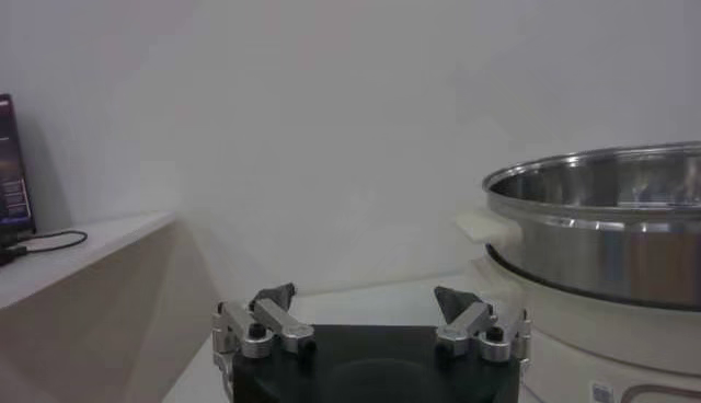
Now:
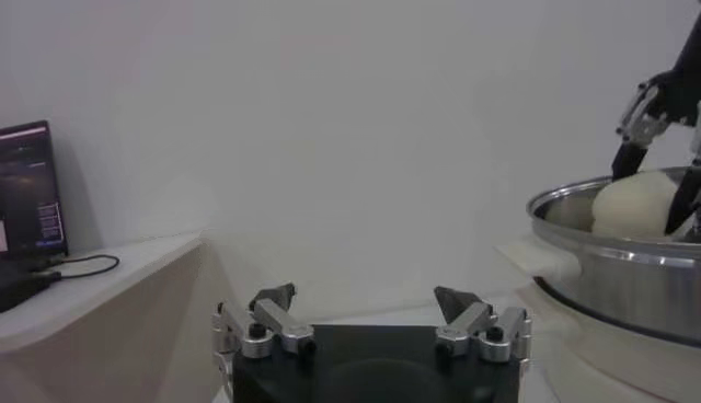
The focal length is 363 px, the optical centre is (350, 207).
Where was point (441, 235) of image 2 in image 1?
[411, 214]
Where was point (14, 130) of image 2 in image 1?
out of view
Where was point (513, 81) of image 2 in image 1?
[481, 63]
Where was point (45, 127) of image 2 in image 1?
[8, 101]
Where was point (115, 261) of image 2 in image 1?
[83, 236]
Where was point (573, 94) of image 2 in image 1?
[538, 77]
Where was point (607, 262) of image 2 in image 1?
[549, 229]
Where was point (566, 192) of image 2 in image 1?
[521, 170]
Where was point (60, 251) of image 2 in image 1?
[27, 227]
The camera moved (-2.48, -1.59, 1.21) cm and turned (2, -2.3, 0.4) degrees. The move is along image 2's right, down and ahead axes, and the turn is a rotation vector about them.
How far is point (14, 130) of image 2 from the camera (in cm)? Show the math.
Match in image 1: out of view, so can't triangulate
Depth by eye: about 68.1 cm
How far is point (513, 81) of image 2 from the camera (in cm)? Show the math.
Match in image 1: (481, 63)
Lens distortion: small
Without the rotation = (481, 63) rotated by (-2, 2.3, -0.4) degrees = (495, 74)
Disparity in x = 495 - 513 = -18 px
Pixels from centre = 495 - 350 = 145 px
Depth = (focal length * move right - pixels from centre * move ahead) / disparity = (363 * (-2.48) - 145 * 1.21) / (-18) = (-900.24 - 175.45) / (-18) = -1075.69 / (-18) = 59.8 cm
